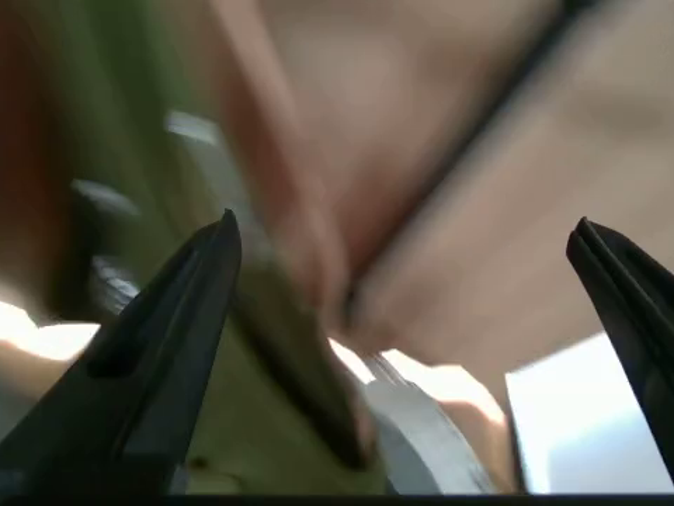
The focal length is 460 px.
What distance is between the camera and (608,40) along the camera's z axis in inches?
16.41

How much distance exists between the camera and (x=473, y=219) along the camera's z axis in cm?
65.8

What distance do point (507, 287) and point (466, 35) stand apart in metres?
0.497

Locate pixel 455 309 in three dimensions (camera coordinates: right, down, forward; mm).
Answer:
(236, 114, 894)

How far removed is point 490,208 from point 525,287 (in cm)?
24.2

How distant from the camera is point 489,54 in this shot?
1.464ft

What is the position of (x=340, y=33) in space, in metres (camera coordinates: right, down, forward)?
(0.004, -0.213, 0.447)

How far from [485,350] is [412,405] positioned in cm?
35.1

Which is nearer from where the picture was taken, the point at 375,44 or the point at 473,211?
the point at 375,44

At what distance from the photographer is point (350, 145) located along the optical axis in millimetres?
562

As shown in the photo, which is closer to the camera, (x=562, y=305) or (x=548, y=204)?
(x=548, y=204)

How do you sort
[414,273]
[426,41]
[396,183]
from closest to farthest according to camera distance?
[426,41], [396,183], [414,273]

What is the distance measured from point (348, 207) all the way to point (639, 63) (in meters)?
0.380

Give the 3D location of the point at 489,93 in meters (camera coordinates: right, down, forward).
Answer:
(0.164, -0.171, 0.481)

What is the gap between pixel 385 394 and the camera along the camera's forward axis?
0.785 metres

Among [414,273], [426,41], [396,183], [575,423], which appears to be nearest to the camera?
[426,41]

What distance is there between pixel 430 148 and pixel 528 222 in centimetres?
21.0

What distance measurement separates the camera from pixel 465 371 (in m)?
1.171

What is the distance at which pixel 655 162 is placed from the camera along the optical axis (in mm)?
538

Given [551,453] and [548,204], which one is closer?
[548,204]

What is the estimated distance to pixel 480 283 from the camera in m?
0.804

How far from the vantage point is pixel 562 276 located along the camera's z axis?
30.10 inches

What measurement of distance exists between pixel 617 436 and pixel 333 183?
91.1cm
